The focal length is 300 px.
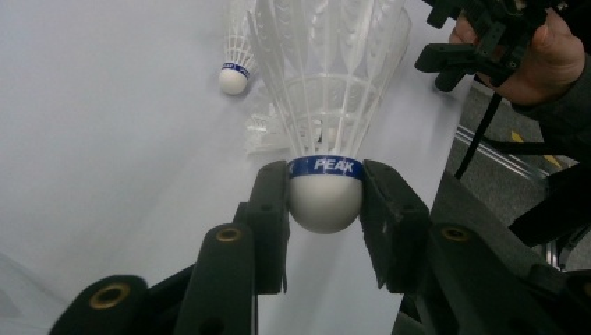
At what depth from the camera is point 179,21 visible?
32.2 centimetres

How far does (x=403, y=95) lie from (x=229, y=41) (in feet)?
0.66

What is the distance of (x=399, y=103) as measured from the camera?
0.34 meters

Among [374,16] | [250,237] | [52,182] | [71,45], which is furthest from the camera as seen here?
[71,45]

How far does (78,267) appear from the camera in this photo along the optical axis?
202 mm

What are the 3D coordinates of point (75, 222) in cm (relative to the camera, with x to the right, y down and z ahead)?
(-15.6, 3.9, 21.3)

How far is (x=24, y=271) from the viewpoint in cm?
19.4

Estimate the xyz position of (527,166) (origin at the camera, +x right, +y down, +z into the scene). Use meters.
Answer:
(1.054, -0.003, 1.365)

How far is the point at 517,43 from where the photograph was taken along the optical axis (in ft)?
0.80

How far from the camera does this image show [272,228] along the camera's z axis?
0.245ft

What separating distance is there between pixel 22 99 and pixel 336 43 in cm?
28.0

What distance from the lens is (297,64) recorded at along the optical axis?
0.09 meters

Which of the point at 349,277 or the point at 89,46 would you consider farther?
the point at 89,46

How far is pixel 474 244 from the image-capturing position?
66 mm

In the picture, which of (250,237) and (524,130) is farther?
(524,130)

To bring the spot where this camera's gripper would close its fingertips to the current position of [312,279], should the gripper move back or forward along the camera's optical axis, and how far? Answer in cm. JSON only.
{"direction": "forward", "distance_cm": 12.0}

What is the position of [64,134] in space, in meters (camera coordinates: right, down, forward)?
(-0.184, -0.026, 0.239)

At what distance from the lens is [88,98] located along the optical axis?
0.845ft

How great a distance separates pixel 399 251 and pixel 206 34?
0.32 meters

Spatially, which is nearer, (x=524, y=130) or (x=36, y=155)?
(x=36, y=155)

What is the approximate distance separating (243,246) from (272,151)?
0.21 metres

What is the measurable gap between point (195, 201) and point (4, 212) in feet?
0.41

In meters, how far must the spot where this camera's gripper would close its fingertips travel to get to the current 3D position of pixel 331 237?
0.15

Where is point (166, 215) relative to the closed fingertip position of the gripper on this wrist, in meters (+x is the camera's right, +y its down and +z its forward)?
(-0.108, 0.029, 0.117)

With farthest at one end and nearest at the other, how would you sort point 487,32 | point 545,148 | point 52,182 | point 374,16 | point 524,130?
point 524,130 > point 545,148 > point 487,32 > point 52,182 > point 374,16

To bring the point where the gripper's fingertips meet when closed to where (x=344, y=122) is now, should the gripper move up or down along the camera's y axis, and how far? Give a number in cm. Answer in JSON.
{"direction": "up", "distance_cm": 2.1}

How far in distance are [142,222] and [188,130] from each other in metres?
0.09
